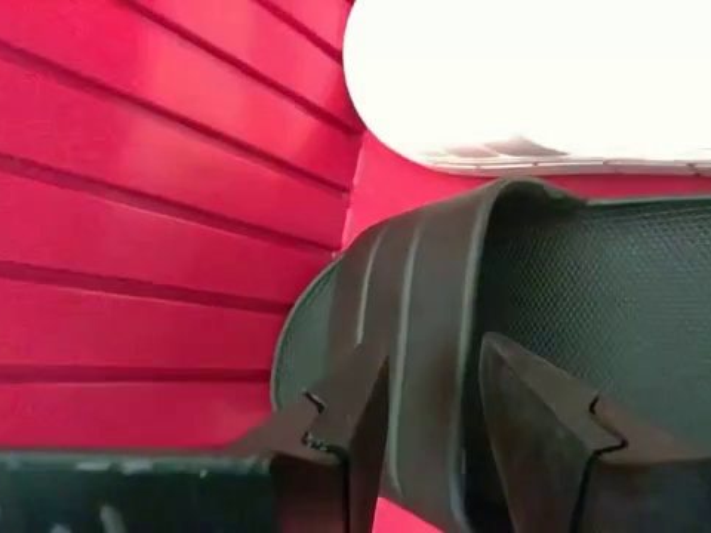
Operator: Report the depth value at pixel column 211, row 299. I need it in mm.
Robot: Around 201 mm.
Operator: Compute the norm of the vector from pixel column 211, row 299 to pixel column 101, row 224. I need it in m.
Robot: Around 0.050 m.
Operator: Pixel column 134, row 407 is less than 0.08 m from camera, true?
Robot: No.
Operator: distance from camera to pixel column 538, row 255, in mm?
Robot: Around 143 mm.
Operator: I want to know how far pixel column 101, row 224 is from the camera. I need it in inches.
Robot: Around 6.7 in.
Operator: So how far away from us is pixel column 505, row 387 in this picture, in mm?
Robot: Around 87 mm.
